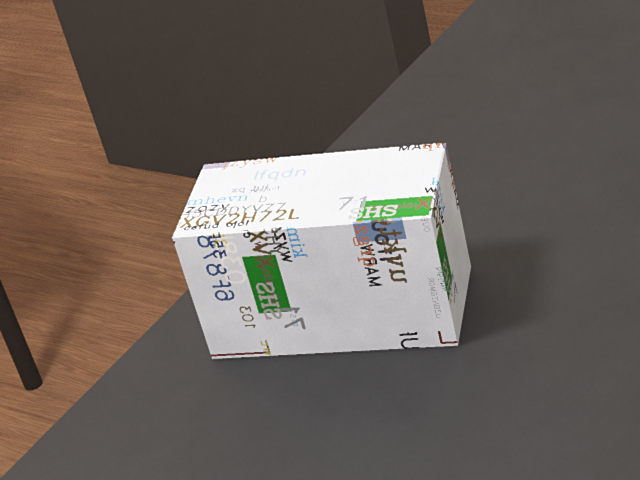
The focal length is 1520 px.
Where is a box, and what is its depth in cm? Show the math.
Position in the image: (326, 253)
Edge pixels: (182, 268), (465, 242)
Span in pixels = √((465 - 182)² + (268 - 242)²) = 284 px
Real span ≈ 13.9 cm
Depth = focal length · real span / span in pixels = 1520 · 13.9 / 284 = 74.4 cm
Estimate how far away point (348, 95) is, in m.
2.30
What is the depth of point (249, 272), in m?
0.71
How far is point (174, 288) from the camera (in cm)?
236.5
